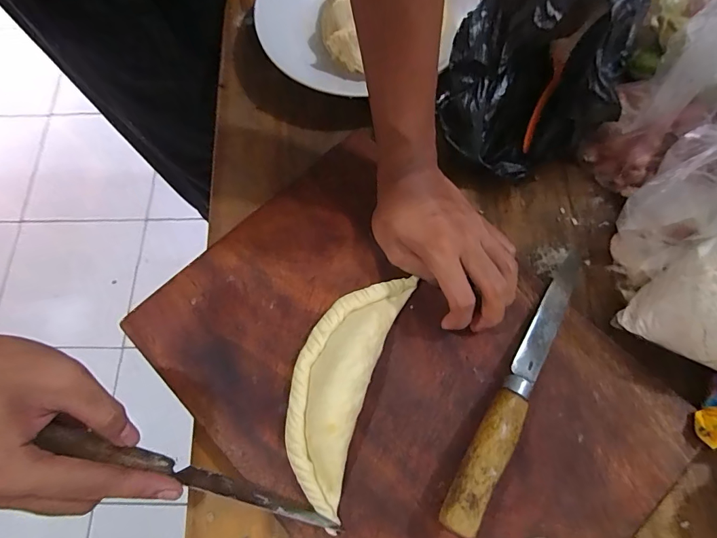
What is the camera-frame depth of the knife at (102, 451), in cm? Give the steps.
Edges: (47, 426), (335, 532)
Actual size across the line of sight: about 20.9 cm
Apparent size = sqrt((335 - 47)^2 + (532 - 426)^2) = 307 px
Focal length: about 410 px
Depth = focal length * actual size / apparent size = 410 * 20.9 / 307 = 27.9 cm
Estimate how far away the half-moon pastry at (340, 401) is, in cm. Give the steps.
Edges: (398, 278), (320, 515)
Actual size across the line of sight: about 19.1 cm
Apparent size = sqrt((398 - 320)^2 + (515 - 278)^2) = 250 px
Depth = focal length * actual size / apparent size = 410 * 19.1 / 250 = 31.3 cm
